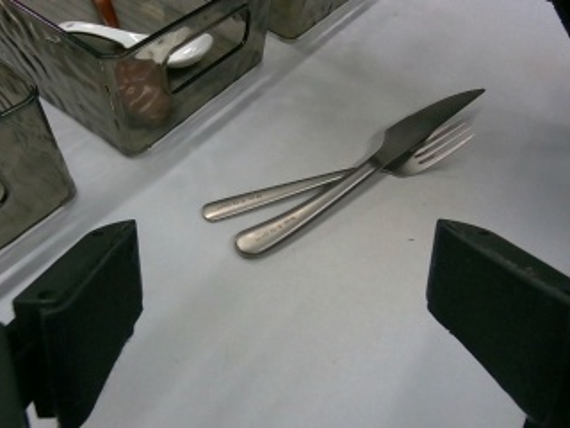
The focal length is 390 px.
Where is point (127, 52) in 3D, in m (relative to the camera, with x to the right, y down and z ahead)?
(-0.080, -0.081, 0.189)

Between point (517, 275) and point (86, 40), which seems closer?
point (517, 275)

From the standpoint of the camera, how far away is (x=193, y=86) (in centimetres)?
25.5

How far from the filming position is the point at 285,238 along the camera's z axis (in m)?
0.23

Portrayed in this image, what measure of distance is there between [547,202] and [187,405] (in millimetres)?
275

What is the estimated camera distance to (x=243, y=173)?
25.5 centimetres

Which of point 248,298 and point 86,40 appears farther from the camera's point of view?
point 86,40

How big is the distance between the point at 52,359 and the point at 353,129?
267mm

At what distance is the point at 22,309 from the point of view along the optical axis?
0.06m

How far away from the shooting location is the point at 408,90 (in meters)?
0.33

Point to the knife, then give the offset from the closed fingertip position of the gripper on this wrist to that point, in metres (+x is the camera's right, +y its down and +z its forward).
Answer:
(417, 132), offset (0.093, -0.065, 0.169)

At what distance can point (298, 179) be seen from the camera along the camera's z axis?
26.1cm

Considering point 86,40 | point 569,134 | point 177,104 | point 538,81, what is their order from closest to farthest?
point 177,104 → point 86,40 → point 569,134 → point 538,81

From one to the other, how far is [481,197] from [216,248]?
18.8 centimetres

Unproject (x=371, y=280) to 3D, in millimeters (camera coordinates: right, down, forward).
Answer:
(50, 39, 229)

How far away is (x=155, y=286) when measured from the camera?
0.20 meters

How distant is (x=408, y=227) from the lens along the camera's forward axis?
25.5 centimetres

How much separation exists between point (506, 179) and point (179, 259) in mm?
240
